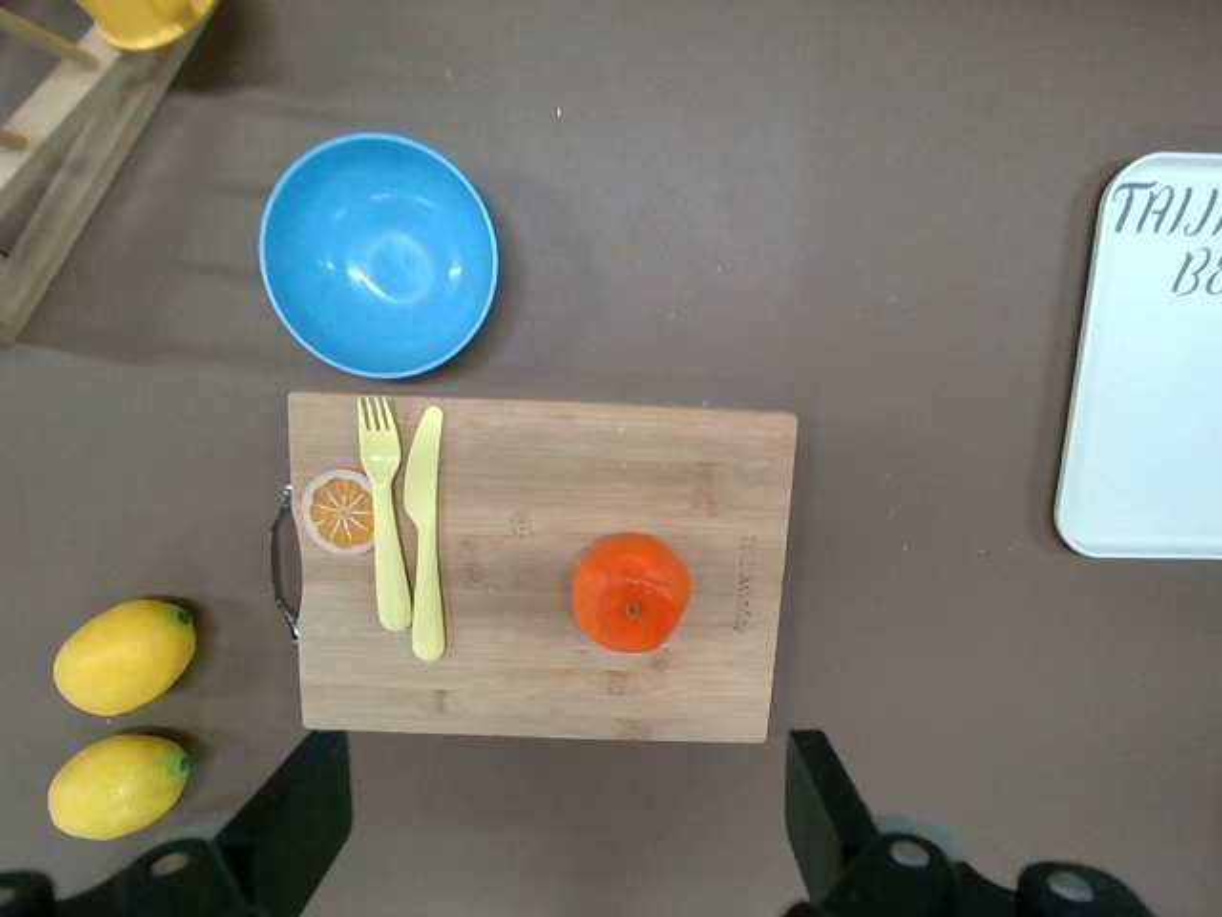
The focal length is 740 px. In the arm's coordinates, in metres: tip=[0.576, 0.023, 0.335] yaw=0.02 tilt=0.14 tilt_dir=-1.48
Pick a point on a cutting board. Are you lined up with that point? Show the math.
Cutting board: at (541, 476)
Going straight down, the gripper lands at: (595, 449)
Gap right in the picture ≈ -0.035 m
Gap up in the picture ≈ -0.017 m
Picture right, in the arm's axes = (cos(yaw), sin(yaw)) = (cos(0.02), sin(0.02)) = (1.000, 0.020)
Picture up, in the arm's axes = (-sin(yaw), cos(yaw)) = (-0.020, 1.000)
Move = gap right × picture right + gap up × picture up = -0.035 × (1.000, 0.020) + (-0.017) × (-0.020, 1.000) = (-0.035, -0.018) m
Goal = tip + move = (0.576, 0.023) + (-0.035, -0.018) = (0.541, 0.005) m
Length of the move = √((-0.035)² + (-0.018)²) = 0.039 m
Lined up (within 0.02 m)? 0.039 ≥ 0.02, so no
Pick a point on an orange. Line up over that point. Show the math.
Orange: at (631, 581)
Going straight down, the gripper lands at: (595, 449)
Gap right in the picture ≈ 0.021 m
Gap up in the picture ≈ -0.069 m
Picture right, in the arm's axes = (cos(yaw), sin(yaw)) = (cos(0.02), sin(0.02)) = (1.000, 0.020)
Picture up, in the arm's axes = (-sin(yaw), cos(yaw)) = (-0.020, 1.000)
Move = gap right × picture right + gap up × picture up = 0.021 × (1.000, 0.020) + (-0.069) × (-0.020, 1.000) = (0.022, -0.069) m
Goal = tip + move = (0.576, 0.023) + (0.022, -0.069) = (0.598, -0.046) m
Length of the move = √(0.022² + (-0.069)²) = 0.072 m
Lined up before the move (within 0.02 m)? 0.072 ≥ 0.02, so no
